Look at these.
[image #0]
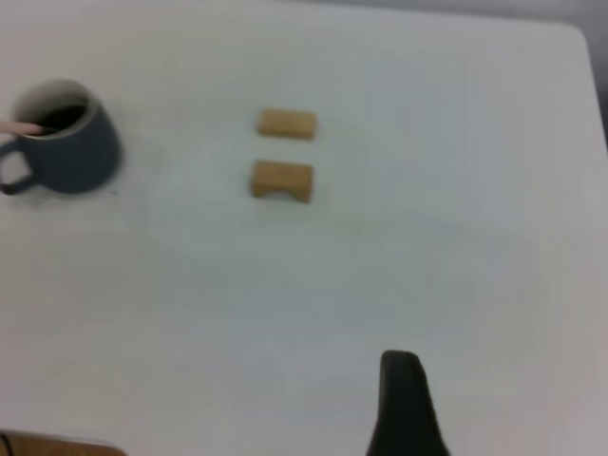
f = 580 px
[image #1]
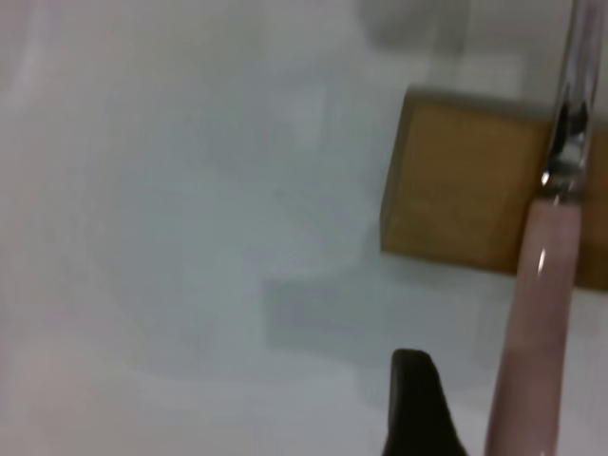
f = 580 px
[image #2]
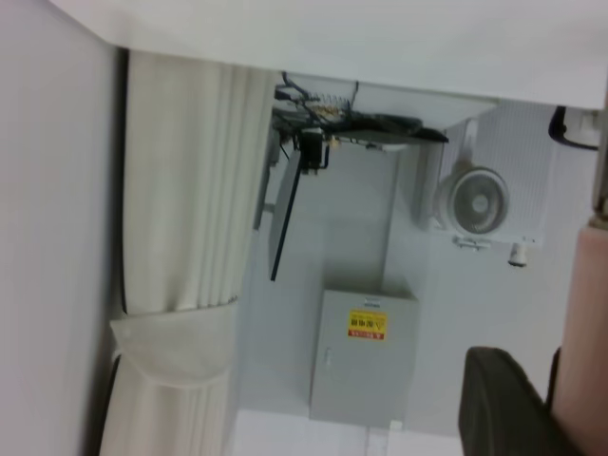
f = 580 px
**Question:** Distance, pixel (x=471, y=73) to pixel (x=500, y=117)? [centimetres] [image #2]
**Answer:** 204.0 centimetres

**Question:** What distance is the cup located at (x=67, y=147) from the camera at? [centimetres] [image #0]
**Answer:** 53.9 centimetres

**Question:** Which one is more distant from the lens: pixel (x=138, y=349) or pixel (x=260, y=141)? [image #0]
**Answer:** pixel (x=260, y=141)

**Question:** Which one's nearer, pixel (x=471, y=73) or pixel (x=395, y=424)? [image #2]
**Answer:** pixel (x=471, y=73)

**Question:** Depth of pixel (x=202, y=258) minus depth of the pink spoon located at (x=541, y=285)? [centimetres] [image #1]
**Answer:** 4.3 centimetres

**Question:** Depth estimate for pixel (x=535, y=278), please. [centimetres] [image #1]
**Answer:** 12.5 centimetres

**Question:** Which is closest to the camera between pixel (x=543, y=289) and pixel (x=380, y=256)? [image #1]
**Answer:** pixel (x=543, y=289)

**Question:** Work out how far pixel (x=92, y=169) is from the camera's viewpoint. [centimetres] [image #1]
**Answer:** 16.3 centimetres

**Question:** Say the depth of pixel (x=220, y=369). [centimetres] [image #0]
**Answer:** 49.5 centimetres

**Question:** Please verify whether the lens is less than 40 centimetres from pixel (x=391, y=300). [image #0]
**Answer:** no

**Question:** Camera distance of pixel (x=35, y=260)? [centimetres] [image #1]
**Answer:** 17.4 centimetres

